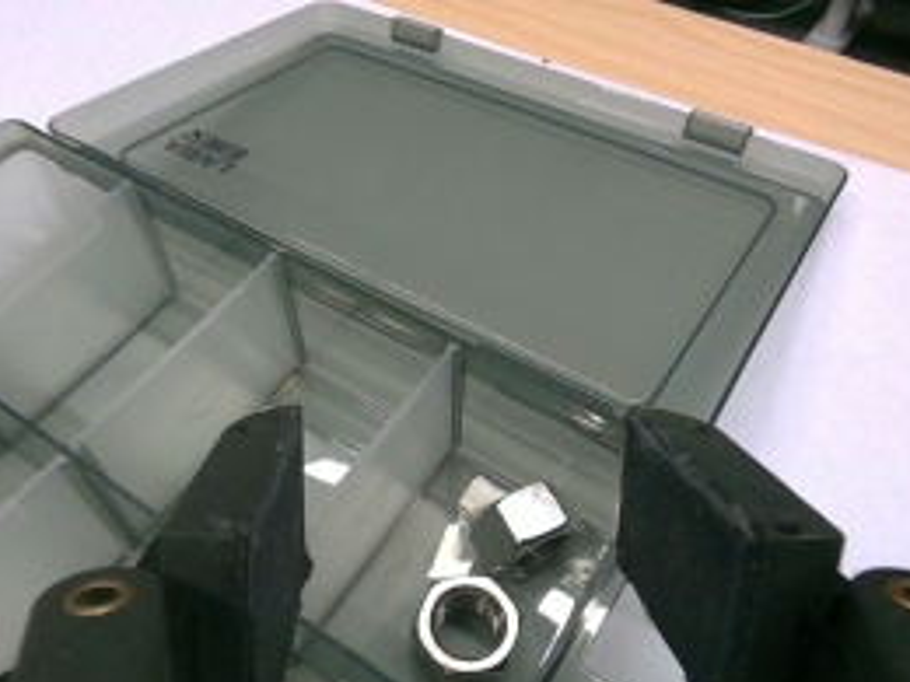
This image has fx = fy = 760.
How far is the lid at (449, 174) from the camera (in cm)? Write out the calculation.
Actual size ≈ 20.4 cm
Endpoints: (173, 66), (775, 303)
Size in pixels = sqrt((775 - 173)^2 + (303 - 66)^2) = 647 px
Depth = focal length * actual size / size in pixels = 760 * 20.4 / 647 = 24.0 cm
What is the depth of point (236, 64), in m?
0.263
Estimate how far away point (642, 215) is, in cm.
23.0
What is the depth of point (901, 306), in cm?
21.2
